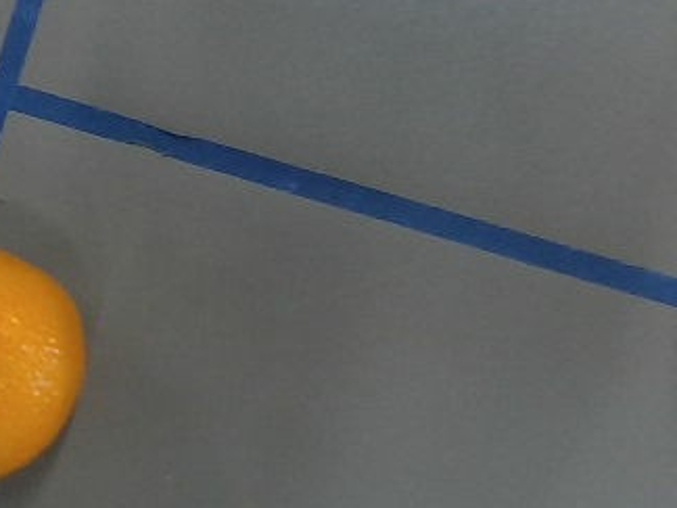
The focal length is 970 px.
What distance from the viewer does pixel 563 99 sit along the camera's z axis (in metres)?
0.349

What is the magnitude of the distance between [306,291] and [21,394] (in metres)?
0.104

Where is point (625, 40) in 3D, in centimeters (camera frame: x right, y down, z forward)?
(10.1, -7.6, 35.1)

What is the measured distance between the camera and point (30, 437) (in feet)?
0.964

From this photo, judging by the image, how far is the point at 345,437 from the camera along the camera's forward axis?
1.119 feet

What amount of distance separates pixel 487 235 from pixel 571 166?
0.126 ft

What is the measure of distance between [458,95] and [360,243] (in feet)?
0.208

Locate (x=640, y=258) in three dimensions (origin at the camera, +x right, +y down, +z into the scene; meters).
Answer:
(0.104, 0.001, 0.349)

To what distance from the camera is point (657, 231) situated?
34.9cm

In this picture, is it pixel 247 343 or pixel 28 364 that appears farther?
pixel 247 343

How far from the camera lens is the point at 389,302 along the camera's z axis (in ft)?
1.127

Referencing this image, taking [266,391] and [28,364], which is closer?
[28,364]

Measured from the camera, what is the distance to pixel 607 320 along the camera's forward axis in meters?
0.348

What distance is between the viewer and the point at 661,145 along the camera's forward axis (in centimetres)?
35.1

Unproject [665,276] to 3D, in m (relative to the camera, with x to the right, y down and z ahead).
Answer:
(0.113, 0.008, 0.349)

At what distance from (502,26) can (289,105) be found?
8.1 centimetres

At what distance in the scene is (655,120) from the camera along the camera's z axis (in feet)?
1.151

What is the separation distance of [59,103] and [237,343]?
0.107m

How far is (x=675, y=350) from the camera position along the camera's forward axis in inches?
13.73

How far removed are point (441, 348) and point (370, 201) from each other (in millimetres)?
57
